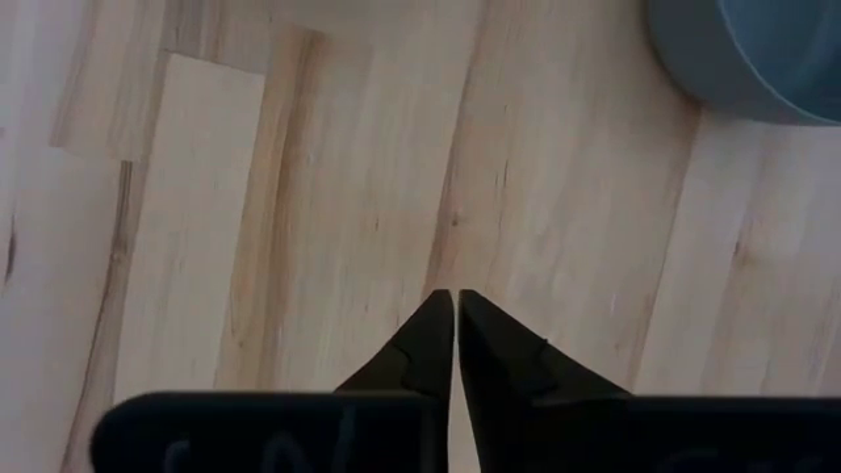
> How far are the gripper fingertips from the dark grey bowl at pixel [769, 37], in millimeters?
266 mm
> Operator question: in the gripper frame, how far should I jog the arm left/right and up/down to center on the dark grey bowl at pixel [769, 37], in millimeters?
187 mm right, then 83 mm up
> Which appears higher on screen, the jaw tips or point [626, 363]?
the jaw tips
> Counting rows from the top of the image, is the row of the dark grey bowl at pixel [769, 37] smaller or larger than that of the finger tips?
smaller
